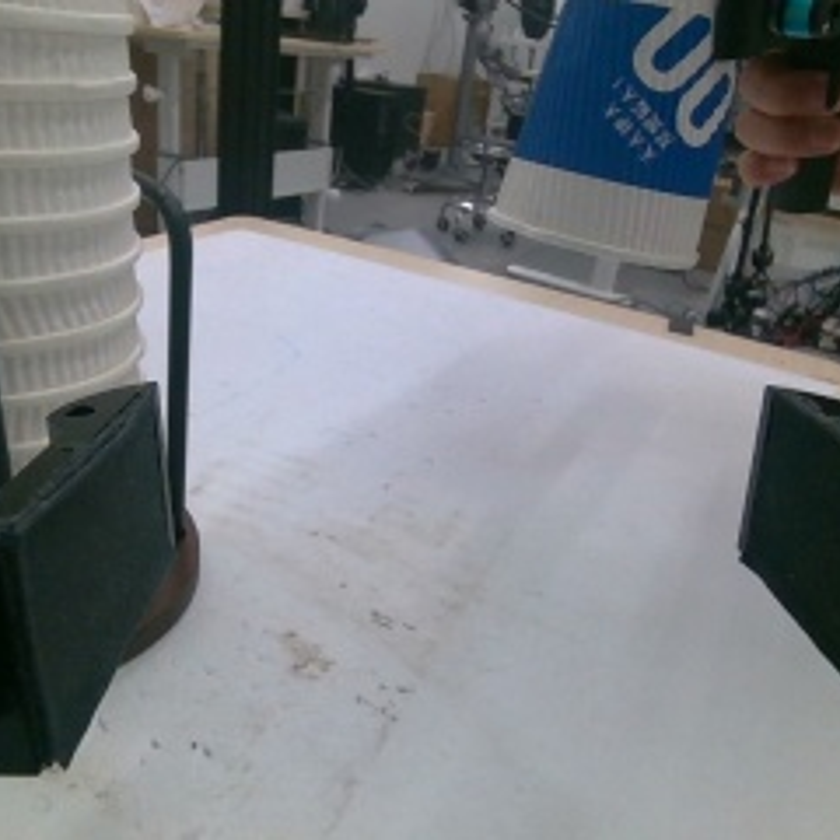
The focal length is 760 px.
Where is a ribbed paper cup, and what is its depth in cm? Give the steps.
Location: (607, 183)
Opposite edges: (535, 99), (719, 144)
Size in the image = √((719 - 535)² + (144 - 99)²) = 189 px
Physical size ≈ 6.1 cm
Distance = focal length × physical size / size in the image = 760 × 6.1 / 189 = 24.5 cm
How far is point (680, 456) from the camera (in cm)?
38.8
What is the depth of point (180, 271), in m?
0.222
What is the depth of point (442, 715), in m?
0.224
